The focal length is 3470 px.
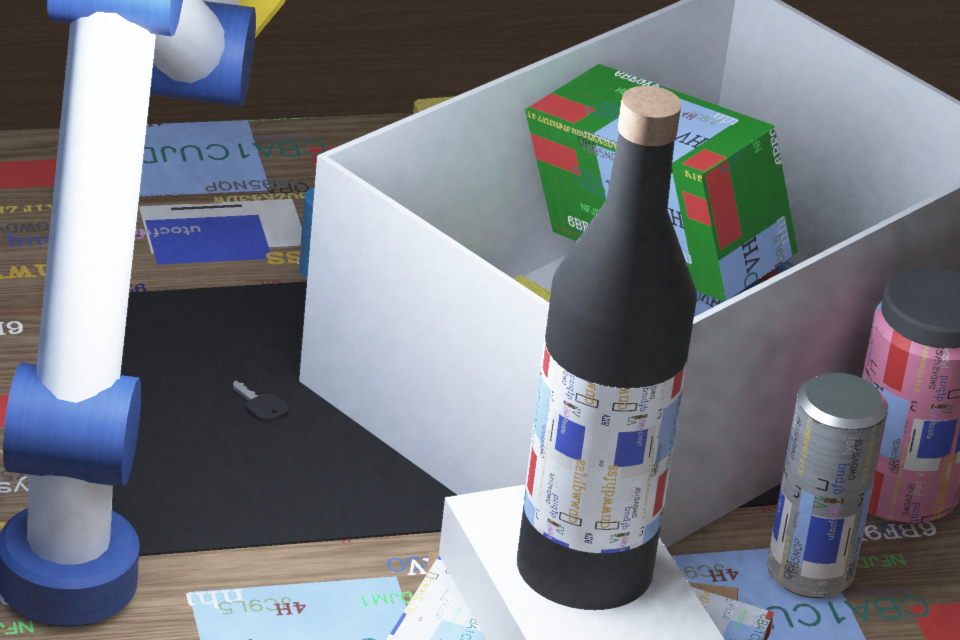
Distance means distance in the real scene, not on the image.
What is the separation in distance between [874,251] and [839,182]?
0.227 meters

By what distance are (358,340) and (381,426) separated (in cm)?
5.7

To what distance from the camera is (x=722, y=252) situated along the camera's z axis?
213.5cm

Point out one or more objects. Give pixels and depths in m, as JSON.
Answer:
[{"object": "key", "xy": [263, 404], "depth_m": 2.169}, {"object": "jar", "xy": [917, 395], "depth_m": 2.074}]

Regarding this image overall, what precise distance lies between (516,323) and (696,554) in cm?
19.4

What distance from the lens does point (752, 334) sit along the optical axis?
2047 millimetres

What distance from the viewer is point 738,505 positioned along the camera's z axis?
2134mm

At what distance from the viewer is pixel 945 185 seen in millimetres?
2255

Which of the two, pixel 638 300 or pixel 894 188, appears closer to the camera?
pixel 638 300

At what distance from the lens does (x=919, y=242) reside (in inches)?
84.15

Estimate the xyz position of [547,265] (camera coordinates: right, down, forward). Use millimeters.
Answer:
(45, -37, 2326)

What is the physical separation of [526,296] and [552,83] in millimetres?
269

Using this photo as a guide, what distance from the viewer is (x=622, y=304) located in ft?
5.815

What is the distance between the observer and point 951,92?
434.6 cm

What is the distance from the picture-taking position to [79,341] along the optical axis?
6.276 feet

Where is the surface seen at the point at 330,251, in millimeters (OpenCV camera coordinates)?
(-92, -42, 2126)

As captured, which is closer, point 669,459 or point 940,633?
point 669,459
